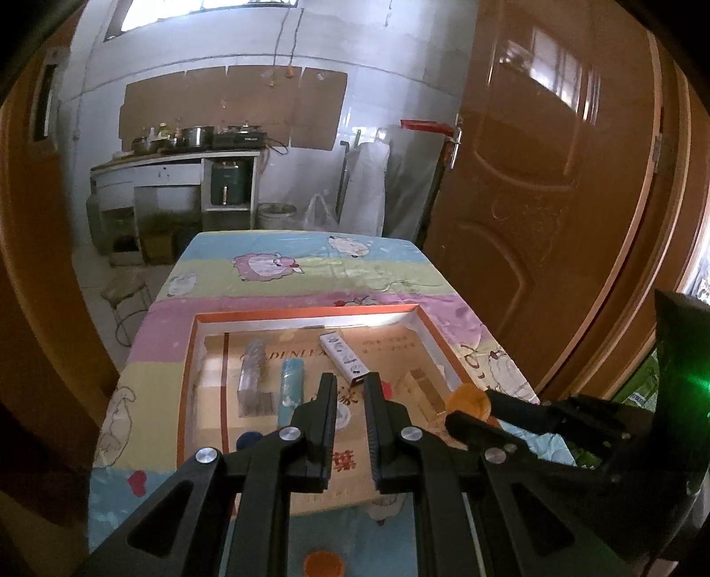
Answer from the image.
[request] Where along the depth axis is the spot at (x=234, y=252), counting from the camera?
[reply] 48.7 centimetres
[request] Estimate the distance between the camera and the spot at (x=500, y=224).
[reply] 71.2 centimetres
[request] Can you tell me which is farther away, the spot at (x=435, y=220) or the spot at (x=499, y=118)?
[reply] The spot at (x=435, y=220)
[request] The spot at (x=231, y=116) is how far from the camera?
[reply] 145.3 centimetres
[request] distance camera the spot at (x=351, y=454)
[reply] 22.3 centimetres
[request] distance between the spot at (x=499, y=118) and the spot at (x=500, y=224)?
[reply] 37.7 centimetres
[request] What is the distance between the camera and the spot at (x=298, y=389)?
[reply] 25.1 centimetres
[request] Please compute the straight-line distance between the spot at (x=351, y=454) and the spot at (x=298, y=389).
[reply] 7.9 centimetres
